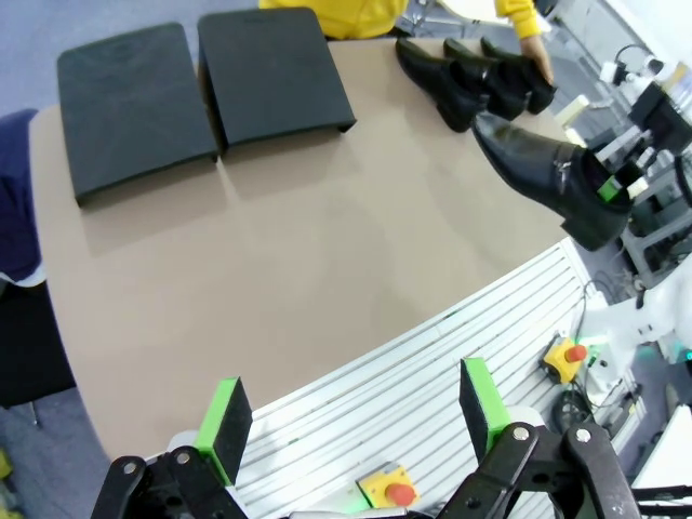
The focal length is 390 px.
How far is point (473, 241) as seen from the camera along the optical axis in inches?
26.85

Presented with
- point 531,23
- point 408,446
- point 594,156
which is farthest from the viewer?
point 531,23

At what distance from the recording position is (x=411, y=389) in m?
0.70

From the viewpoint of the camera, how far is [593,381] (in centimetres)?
81.7

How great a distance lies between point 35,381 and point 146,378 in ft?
2.11

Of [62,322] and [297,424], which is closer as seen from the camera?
[62,322]

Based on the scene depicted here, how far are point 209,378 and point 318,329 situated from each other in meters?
0.16

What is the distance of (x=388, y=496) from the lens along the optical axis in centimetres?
53.5

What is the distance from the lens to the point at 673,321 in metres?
0.62

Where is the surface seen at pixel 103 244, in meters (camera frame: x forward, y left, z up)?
(0.477, 0.348, 0.029)

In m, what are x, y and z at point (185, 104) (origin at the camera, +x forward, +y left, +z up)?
(0.500, 0.238, 0.232)

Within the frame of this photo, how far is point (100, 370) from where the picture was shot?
0.42 metres

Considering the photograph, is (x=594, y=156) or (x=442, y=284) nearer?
(x=594, y=156)

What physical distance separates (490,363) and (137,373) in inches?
25.75

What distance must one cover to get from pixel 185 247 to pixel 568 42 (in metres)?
4.06

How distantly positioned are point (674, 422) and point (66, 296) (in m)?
1.42

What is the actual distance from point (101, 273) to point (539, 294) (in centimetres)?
89.8

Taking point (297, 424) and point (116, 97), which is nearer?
point (116, 97)

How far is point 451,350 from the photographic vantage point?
750 mm

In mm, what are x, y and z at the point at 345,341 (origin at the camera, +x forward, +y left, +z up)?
(545, 7, -106)

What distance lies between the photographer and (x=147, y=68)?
0.48 m

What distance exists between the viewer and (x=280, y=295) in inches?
21.18

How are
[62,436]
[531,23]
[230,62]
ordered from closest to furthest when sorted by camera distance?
[230,62]
[531,23]
[62,436]
